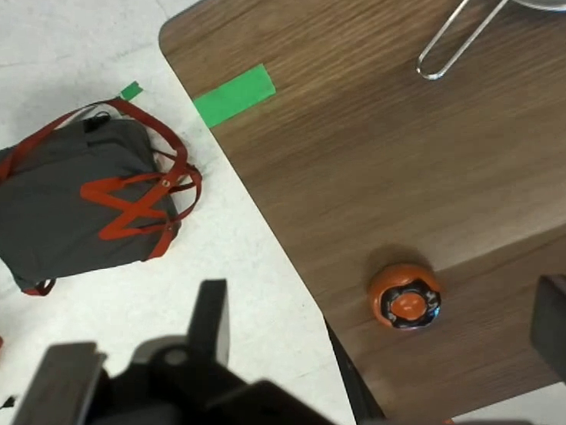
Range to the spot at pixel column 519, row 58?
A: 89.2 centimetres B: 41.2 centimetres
B: 41.2 centimetres
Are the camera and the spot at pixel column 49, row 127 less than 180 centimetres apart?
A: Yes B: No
A: Yes
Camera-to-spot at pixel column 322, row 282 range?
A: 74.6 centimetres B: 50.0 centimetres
B: 50.0 centimetres
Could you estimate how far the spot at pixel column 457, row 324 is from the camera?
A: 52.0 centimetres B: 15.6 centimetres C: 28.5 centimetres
A: 52.0 centimetres
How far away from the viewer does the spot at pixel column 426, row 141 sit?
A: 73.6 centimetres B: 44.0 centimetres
B: 44.0 centimetres
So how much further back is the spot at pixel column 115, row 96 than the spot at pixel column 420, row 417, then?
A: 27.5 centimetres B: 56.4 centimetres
B: 56.4 centimetres
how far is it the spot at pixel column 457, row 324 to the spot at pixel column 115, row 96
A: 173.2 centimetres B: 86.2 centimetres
B: 86.2 centimetres
